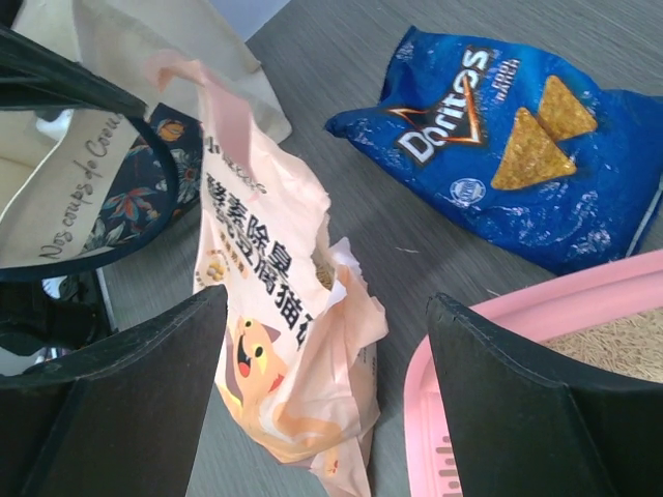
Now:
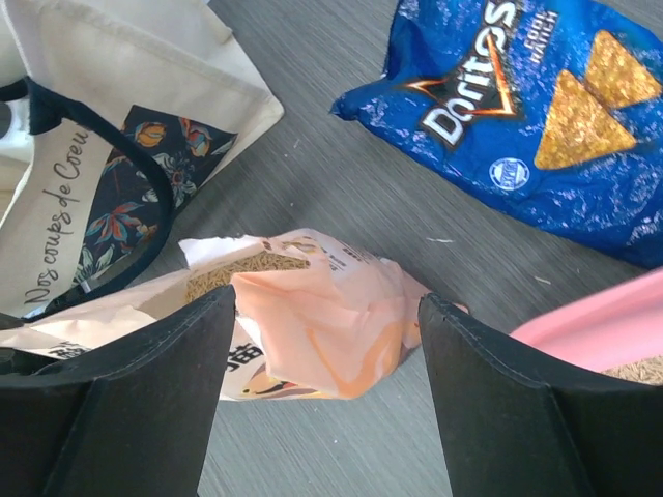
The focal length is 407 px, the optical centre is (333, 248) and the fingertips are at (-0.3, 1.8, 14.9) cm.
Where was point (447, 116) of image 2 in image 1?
[420, 139]
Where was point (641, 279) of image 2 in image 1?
[557, 278]
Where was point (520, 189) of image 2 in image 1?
[475, 204]
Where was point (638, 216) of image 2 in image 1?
[574, 235]
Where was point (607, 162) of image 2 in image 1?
[552, 185]
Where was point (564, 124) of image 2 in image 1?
[519, 153]
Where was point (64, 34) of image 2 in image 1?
[113, 37]
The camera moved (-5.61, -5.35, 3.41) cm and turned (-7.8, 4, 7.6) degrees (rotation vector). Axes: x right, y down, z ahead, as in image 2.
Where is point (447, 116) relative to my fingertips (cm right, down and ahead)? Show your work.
Match in image 1: (420, 139)
Lens distortion: small
Corrected for the turn = (420, 139) rotated by (7.8, -4, -7.6) degrees = (375, 69)
Parallax in x = 375 - 447 = -72 px
Pixels from centre = 375 - 333 = 42 px
Depth = (focal length · move right - pixels from centre · move ahead) / parallax = (407 · (-5.61) - 42 · 3.41) / (-72) = (-2283.27 - 143.22) / (-72) = -2426.49 / (-72) = 33.7 cm
Right of the camera = (x - centre x) · depth / focal length = (447 - 333) · 33.7 / 407 = 9.4 cm
Down from the camera = (y - centre y) · depth / focal length = (116 - 248) · 33.7 / 407 = -10.9 cm
From the fingertips = (right, down, depth) - fingertips = (9.4, -10.9, 33.7) - (-0.3, 1.8, 14.9) = (9.7, -12.7, 18.8) cm
Would closing now pinch that exact spot? no
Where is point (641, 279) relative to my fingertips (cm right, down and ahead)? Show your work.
Match in image 1: (557, 278)
Lens distortion: small
Corrected for the turn = (557, 278) rotated by (7.8, -4, -7.6) degrees = (520, 195)
Parallax in x = 520 - 641 = -121 px
Pixels from centre = 520 - 333 = 187 px
Depth = (focal length · move right - pixels from centre · move ahead) / parallax = (407 · (-5.61) - 187 · 3.41) / (-121) = (-2283.27 - 637.67) / (-121) = -2920.94 / (-121) = 24.1 cm
Right of the camera ≈ 18.5 cm
Down from the camera ≈ 1.9 cm
From the fingertips = (right, down, depth) - fingertips = (18.5, 1.9, 24.1) - (-0.3, 1.8, 14.9) = (18.8, 0.1, 9.2) cm
Would closing now pinch that exact spot? no
